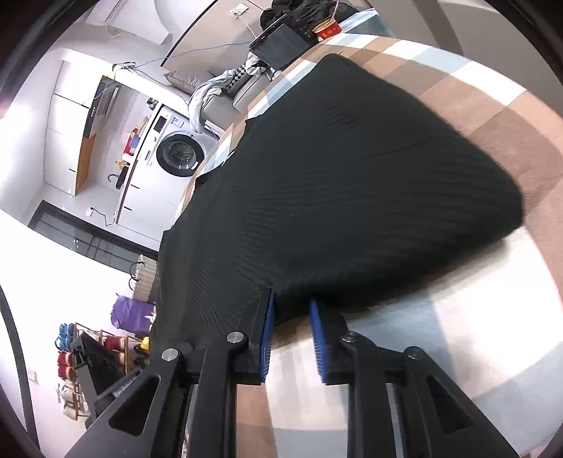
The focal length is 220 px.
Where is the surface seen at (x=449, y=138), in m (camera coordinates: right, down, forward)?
(0.099, -0.065, 0.096)

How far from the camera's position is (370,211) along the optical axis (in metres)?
0.129

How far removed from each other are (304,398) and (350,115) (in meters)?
0.242

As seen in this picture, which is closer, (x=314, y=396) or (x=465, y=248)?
(x=465, y=248)

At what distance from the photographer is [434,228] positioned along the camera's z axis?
0.304 feet

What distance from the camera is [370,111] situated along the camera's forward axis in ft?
0.503

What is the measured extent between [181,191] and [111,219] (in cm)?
146.8

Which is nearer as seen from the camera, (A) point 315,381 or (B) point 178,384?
(B) point 178,384

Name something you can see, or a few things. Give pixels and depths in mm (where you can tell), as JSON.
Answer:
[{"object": "washing machine", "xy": [179, 151], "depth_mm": 1800}, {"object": "red cup", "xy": [327, 30]}, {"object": "checked table cloth", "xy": [474, 317]}, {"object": "tablet", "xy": [281, 46]}]

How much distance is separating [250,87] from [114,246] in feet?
9.181

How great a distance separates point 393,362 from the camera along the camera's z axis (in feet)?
0.219

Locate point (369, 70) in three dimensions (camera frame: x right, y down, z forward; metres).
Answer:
(0.101, -0.222, 0.197)

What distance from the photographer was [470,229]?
0.255ft

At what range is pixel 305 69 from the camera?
355mm

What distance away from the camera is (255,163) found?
0.895 ft

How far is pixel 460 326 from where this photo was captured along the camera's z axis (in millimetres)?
79

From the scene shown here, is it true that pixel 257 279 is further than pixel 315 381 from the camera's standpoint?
Yes

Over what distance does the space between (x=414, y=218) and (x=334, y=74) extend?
0.744ft
